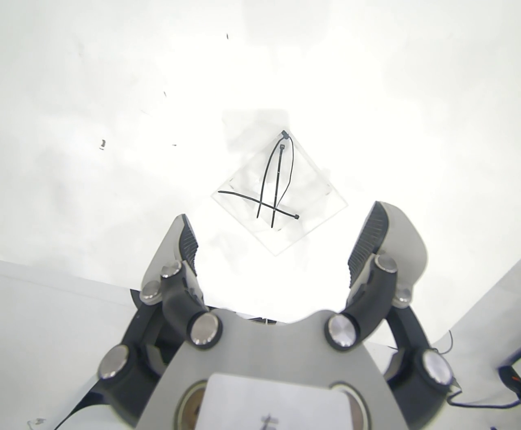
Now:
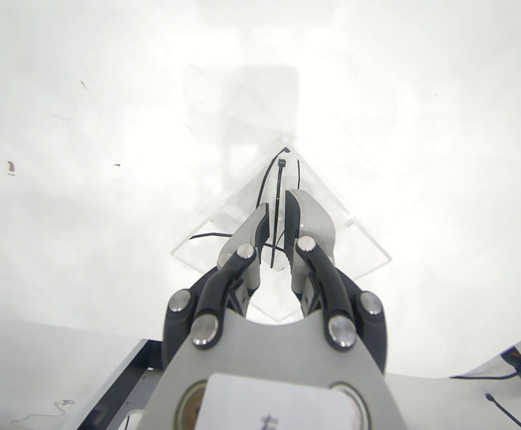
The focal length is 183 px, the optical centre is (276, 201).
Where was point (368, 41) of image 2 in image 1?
[334, 73]
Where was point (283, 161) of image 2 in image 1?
[283, 145]
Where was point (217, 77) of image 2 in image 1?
[245, 89]
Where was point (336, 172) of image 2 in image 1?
[317, 153]
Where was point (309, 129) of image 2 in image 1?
[300, 123]
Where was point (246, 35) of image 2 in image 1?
[264, 67]
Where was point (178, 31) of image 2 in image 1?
[225, 63]
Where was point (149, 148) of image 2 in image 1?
[197, 132]
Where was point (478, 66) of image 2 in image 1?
[400, 88]
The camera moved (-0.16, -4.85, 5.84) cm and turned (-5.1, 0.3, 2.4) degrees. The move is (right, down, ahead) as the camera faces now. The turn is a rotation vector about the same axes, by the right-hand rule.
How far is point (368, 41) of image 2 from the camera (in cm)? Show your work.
In image 1: (334, 73)
Lens distortion: small
Corrected for the turn = (334, 73) rotated by (5.1, -0.3, -2.4) degrees = (331, 45)
Disparity in x = 331 - 368 = -37 px
Pixels from centre = 331 - 276 = 55 px
Depth = (focal length * move right - pixels from centre * move ahead) / disparity = (183 * (-0.16) - 55 * 5.84) / (-37) = (-29.28 - 321.2) / (-37) = -350.48 / (-37) = 9.5 cm
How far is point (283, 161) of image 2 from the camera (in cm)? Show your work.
In image 1: (283, 145)
Lens distortion: small
Corrected for the turn = (283, 145) rotated by (5.1, -0.3, -2.4) degrees = (279, 126)
Disparity in y = 126 - 161 = -35 px
Pixels from centre = 126 - 201 = -75 px
Depth = (focal length * move down - pixels from centre * move ahead) / disparity = (183 * (-4.85) - (-75) * 5.84) / (-35) = (-887.55 - (-438)) / (-35) = -449.55 / (-35) = 12.8 cm
